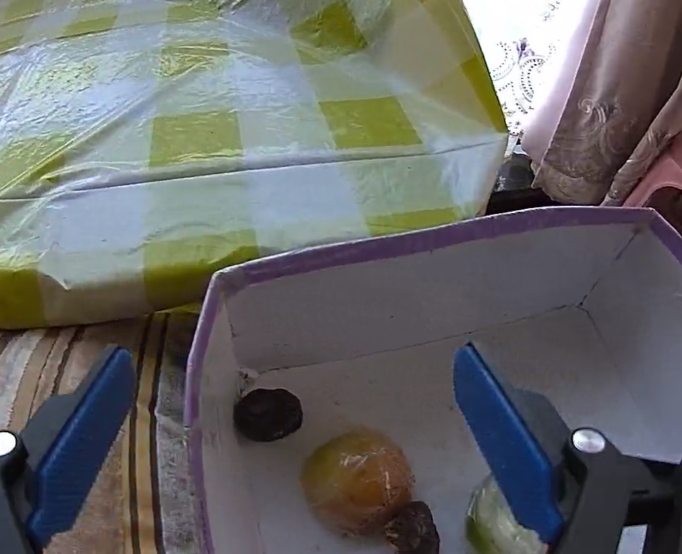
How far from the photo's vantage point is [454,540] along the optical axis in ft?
0.773

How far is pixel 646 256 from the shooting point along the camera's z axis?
0.275m

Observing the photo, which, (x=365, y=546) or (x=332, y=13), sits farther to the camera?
(x=332, y=13)

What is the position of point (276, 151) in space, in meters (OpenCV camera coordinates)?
(-0.038, -0.074, 0.259)

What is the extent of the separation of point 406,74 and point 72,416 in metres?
0.308

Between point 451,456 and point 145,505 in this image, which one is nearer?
point 145,505

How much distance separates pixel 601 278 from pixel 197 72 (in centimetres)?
35.4

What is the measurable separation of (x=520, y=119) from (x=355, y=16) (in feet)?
3.004

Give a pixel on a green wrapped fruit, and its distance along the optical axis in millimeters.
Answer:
[494, 531], 208 millimeters

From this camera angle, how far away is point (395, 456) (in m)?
0.243

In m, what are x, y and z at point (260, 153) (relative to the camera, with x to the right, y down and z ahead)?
(-0.046, -0.072, 0.256)

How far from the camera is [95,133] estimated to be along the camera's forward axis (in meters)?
0.254

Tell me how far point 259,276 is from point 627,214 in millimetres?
239

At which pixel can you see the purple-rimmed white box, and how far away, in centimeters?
(446,238), 23.3 centimeters

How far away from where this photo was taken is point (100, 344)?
20.1cm

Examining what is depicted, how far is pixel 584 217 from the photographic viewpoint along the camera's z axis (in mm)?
255

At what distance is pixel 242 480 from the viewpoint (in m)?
0.239

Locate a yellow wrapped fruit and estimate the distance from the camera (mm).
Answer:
(357, 483), 226 mm

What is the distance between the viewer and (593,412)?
292 mm

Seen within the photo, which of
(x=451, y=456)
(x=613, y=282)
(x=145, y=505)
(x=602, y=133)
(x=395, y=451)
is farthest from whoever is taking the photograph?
(x=602, y=133)
